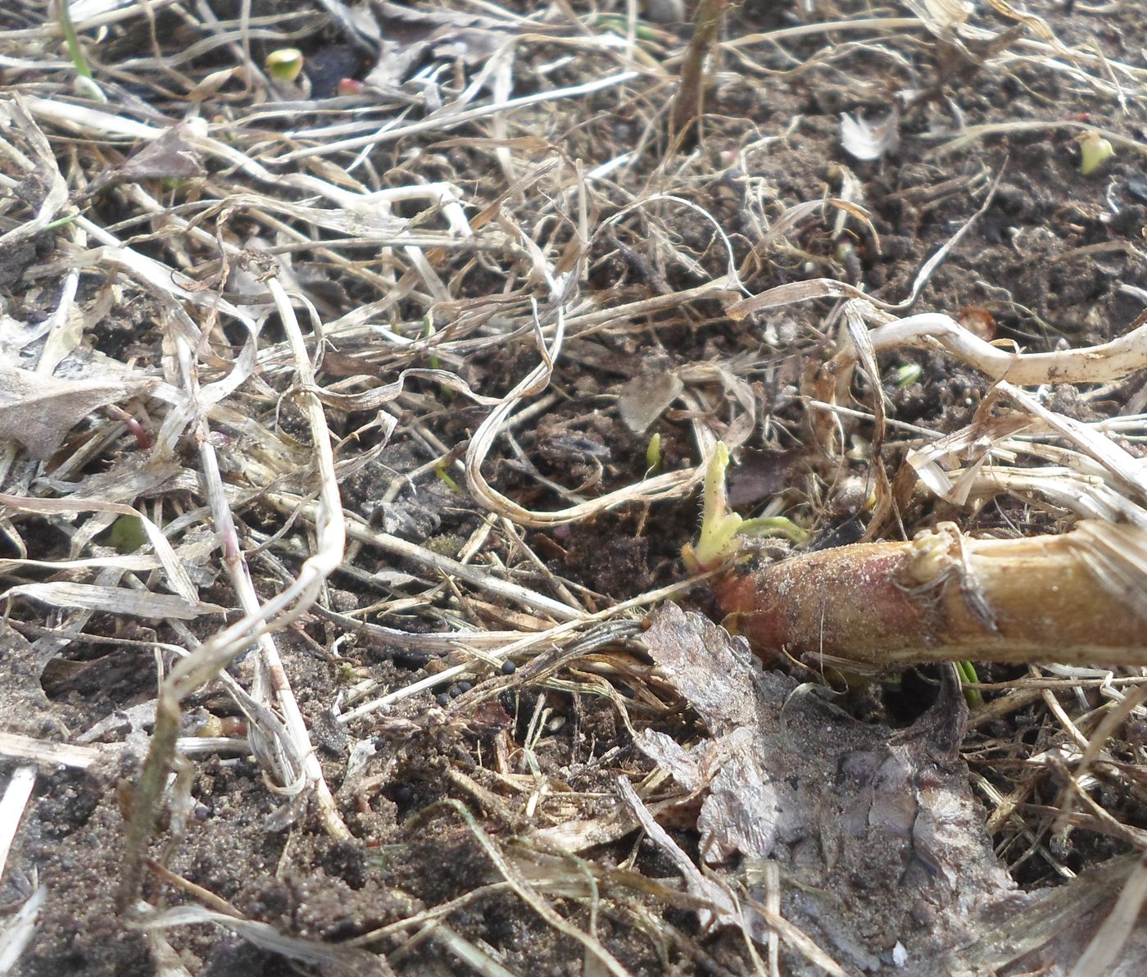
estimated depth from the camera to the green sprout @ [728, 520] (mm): 146
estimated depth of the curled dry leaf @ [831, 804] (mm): 132
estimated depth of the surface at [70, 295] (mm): 159
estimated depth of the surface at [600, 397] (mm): 168
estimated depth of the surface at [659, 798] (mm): 131
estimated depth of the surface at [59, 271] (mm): 161
